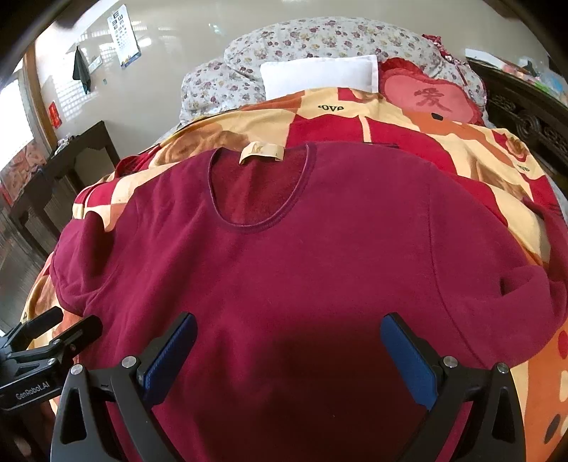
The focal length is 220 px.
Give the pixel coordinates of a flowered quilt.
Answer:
(320, 39)

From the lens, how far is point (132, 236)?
20.8cm

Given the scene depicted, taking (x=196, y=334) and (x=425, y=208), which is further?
(x=425, y=208)

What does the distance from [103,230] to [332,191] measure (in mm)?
275

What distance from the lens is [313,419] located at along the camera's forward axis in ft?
0.311

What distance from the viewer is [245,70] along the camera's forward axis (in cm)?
61.2

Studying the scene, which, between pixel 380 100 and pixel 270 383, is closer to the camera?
pixel 270 383

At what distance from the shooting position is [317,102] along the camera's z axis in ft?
1.211

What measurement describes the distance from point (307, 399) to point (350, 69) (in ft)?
2.656

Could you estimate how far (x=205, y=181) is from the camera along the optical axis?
20.3 centimetres

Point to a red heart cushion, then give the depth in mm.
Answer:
(430, 98), 456 mm

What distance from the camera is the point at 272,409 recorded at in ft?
0.336

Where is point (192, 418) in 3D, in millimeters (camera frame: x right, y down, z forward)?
(-59, 106, 101)

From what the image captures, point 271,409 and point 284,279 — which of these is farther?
point 284,279

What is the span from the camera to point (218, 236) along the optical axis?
178mm

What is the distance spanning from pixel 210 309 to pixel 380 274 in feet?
0.387

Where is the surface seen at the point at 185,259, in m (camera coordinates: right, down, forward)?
(-0.082, 0.006, 0.167)

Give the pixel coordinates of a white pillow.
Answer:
(320, 76)

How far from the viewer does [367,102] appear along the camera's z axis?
340 mm

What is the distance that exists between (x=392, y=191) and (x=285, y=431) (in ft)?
0.575
